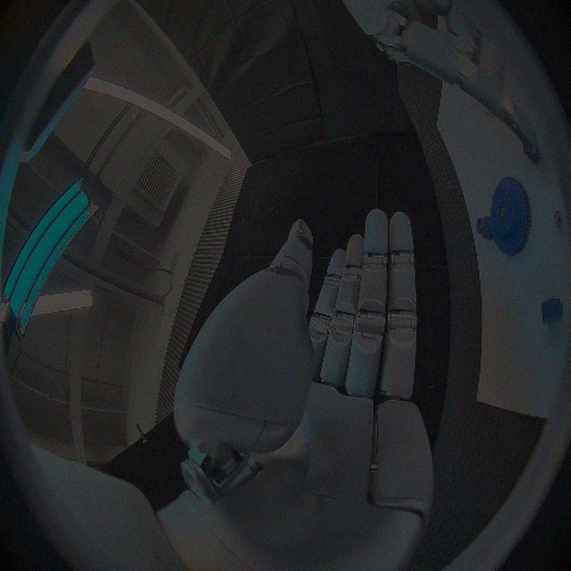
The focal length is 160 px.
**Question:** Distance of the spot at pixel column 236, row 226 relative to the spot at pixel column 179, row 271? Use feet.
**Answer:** 2.4

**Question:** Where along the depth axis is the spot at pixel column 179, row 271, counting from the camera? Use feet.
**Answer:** 4.4

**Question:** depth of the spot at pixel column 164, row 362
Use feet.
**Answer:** 3.6

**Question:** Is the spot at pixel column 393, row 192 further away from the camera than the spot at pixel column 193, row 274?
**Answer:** No

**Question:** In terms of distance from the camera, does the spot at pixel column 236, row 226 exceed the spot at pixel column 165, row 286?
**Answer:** No

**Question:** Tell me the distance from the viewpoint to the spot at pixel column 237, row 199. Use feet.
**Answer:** 4.1

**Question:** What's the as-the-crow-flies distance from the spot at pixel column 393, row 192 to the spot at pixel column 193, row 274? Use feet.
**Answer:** 5.0

